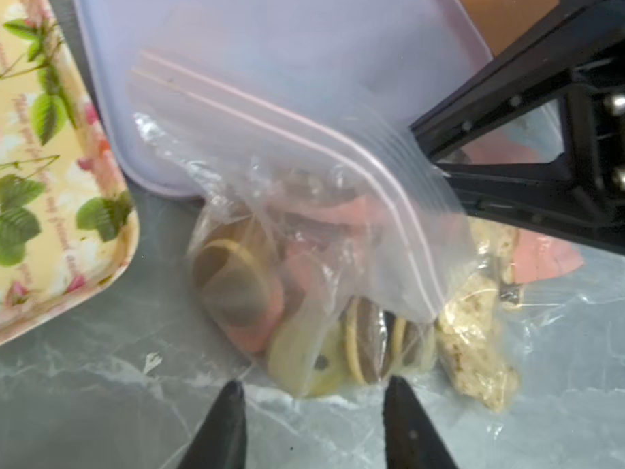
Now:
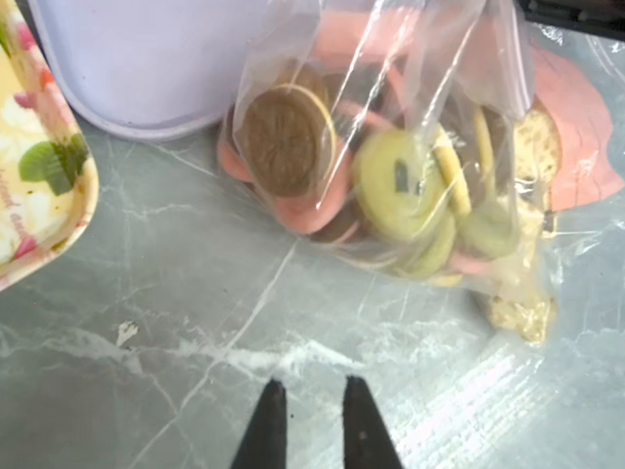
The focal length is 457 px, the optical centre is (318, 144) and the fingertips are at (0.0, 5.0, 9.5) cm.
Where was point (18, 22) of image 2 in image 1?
[85, 102]
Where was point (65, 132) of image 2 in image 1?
[114, 190]
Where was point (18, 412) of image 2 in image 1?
[59, 425]
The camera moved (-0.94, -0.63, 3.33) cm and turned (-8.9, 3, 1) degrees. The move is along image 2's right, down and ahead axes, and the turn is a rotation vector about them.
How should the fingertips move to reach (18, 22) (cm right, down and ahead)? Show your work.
Match in image 1: (85, 102)
Lens distortion: small
With the camera's turn undone = (85, 102) rotated by (8.9, -3, -1) degrees = (46, 31)
Shift in x = 46 - 18 = 28 px
Pixels from centre = 46 - 318 = -272 px
Depth = (focal length × move right - pixels from centre × move ahead) / shift = (457 × (-0.94) - (-272) × 3.33) / 28 = (-429.58 - (-905.76)) / 28 = 476.18 / 28 = 17.0 cm
Right of the camera ≈ -11.1 cm
Down from the camera ≈ -4.3 cm
Offset = (right, down, depth) - fingertips = (-11.1, -4.3, 17.0) - (0.0, 5.0, 9.5) = (-11.1, -9.3, 7.5) cm
If I closed now, would that point be between the fingertips? no
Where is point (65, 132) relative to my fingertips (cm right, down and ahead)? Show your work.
Match in image 1: (114, 190)
Lens distortion: small
With the camera's turn undone = (114, 190) rotated by (8.9, -3, -1) degrees = (86, 123)
Shift in x = 86 - 65 = 21 px
Pixels from centre = 86 - 318 = -232 px
Depth = (focal length × move right - pixels from centre × move ahead) / shift = (457 × (-0.94) - (-232) × 3.33) / 21 = (-429.58 - (-772.56)) / 21 = 342.98 / 21 = 16.3 cm
Right of the camera = (x - centre x) × depth / focal length = (65 - 318) × 16.3 / 457 = -9.0 cm
Down from the camera = (y - centre y) × depth / focal length = (132 - 144) × 16.3 / 457 = -0.4 cm
Offset = (right, down, depth) - fingertips = (-9.0, -0.4, 16.3) - (0.0, 5.0, 9.5) = (-9.0, -5.4, 6.8) cm
If I closed now, would that point be between the fingertips? no
